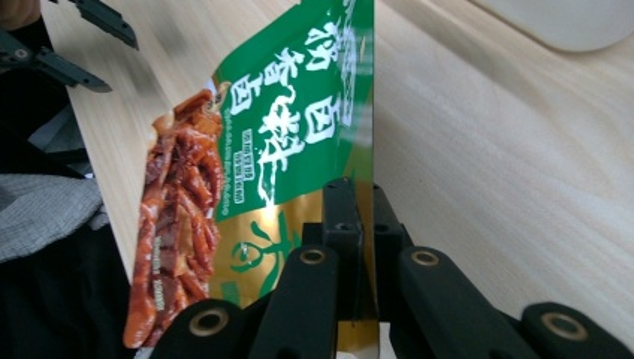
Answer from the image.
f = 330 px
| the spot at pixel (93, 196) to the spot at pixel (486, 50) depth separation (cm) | 14.5 |
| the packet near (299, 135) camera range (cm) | 17.6 |
